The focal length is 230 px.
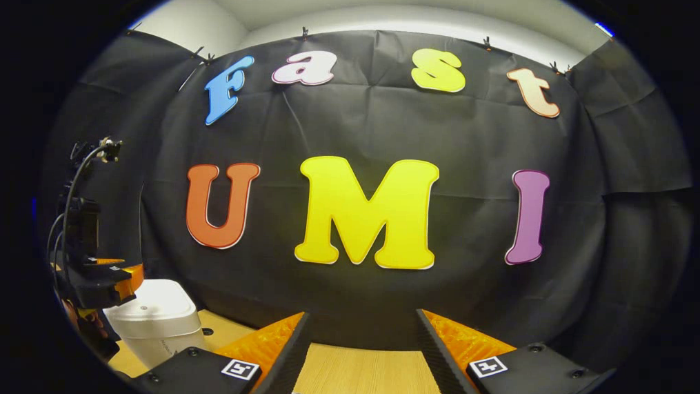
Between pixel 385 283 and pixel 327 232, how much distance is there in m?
0.21

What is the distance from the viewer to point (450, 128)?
56.0 cm

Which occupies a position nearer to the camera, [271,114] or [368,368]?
[368,368]

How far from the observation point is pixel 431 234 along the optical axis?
51.2cm

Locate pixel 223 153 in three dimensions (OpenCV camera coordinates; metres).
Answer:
(-0.408, -0.167, 0.619)

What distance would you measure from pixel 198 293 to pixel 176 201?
0.39 metres

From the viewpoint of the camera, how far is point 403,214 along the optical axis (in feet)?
1.73

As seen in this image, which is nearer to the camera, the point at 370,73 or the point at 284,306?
the point at 284,306

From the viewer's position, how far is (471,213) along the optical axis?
505 mm

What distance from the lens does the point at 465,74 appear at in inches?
23.44

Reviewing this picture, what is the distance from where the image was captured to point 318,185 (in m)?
0.57

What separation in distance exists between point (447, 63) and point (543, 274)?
0.88 metres

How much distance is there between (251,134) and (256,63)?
1.258 ft

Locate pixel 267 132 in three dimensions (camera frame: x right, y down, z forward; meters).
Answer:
(-0.254, -0.228, 0.618)

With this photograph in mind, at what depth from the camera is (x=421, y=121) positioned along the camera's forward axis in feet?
1.88

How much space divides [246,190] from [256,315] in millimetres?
454

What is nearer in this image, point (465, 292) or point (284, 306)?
point (465, 292)

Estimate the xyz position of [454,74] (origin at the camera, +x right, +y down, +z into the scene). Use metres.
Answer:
(0.354, -0.503, 0.598)

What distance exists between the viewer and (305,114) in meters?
0.61

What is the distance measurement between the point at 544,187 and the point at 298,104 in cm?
80.9

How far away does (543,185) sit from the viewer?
478mm
